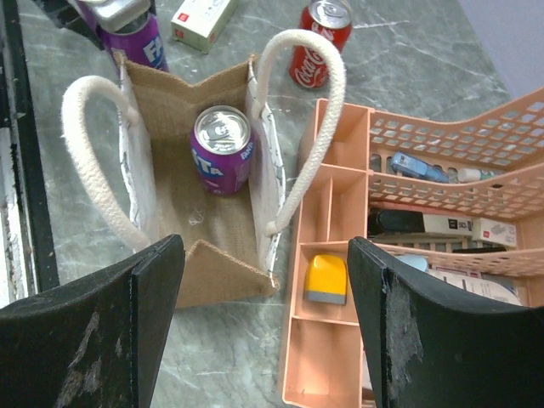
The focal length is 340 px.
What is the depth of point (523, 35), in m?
0.513
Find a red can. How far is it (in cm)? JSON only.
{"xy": [327, 17], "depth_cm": 39.0}
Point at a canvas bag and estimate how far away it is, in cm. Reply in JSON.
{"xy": [231, 234], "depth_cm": 41.2}
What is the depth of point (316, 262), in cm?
37.2
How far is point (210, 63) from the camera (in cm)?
48.1
